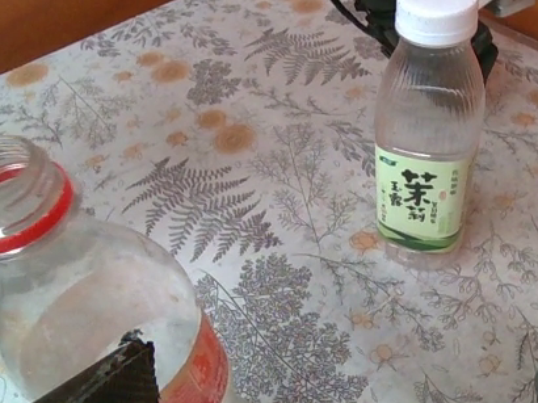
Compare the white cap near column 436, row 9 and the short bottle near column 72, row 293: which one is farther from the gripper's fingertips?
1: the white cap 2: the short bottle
1: the white cap
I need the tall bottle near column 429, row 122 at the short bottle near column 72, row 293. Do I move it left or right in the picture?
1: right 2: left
2: left
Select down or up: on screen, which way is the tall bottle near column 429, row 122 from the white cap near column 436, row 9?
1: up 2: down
2: down
